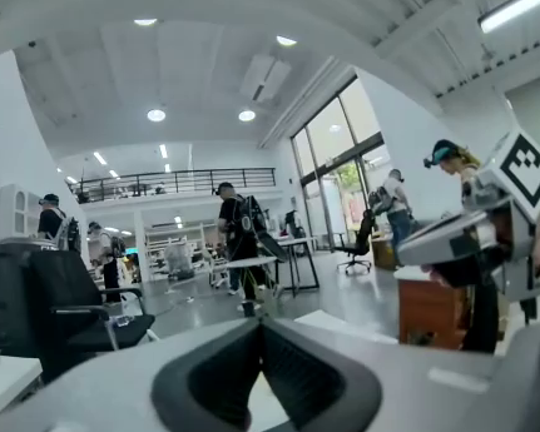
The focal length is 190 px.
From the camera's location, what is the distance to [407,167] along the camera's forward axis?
3229 millimetres

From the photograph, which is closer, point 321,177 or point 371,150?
point 371,150

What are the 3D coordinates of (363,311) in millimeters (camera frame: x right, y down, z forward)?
(983, 968, 1734)

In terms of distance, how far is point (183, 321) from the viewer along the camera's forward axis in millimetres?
2034

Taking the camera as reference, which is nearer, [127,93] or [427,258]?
[427,258]

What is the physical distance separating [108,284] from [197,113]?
599.5 centimetres

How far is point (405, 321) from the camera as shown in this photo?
110.4 centimetres

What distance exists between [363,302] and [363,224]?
160.4cm

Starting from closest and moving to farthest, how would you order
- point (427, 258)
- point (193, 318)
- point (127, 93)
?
point (427, 258), point (193, 318), point (127, 93)

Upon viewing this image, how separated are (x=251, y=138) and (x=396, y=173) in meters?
5.936

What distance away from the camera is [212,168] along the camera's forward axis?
22.433ft

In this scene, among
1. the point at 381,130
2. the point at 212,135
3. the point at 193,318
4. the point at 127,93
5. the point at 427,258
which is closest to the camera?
the point at 427,258

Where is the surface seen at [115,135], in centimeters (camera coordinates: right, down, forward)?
(-525.2, -286.7, 511.9)

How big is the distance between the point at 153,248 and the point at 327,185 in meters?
6.087

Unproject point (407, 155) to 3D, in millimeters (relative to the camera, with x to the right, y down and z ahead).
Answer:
(2655, -1170, 3191)

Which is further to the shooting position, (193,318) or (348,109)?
(348,109)

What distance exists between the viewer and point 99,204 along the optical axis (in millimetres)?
4601

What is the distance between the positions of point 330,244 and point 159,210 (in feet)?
18.676

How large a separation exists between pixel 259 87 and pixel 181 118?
3.120 m

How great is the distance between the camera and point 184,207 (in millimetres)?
6011

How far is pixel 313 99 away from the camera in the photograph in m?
5.089

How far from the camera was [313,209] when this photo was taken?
642.4cm

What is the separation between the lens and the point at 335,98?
494.9 cm
